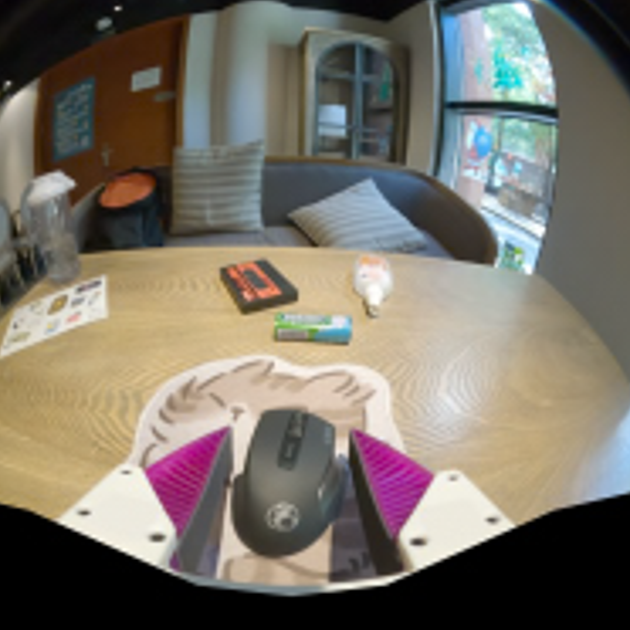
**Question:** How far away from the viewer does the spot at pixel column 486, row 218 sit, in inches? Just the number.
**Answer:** 41.4

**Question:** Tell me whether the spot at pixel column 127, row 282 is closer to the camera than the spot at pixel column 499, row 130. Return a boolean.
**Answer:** true

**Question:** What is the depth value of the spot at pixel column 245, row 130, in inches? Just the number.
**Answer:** 84.0

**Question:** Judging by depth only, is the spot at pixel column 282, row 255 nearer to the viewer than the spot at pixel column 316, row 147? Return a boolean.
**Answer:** true

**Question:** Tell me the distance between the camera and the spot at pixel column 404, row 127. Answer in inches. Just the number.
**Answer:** 78.4

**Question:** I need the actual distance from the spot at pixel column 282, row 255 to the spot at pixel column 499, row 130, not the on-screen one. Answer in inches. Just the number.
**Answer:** 65.1

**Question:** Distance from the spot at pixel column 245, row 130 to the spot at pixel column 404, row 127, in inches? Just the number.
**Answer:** 52.5

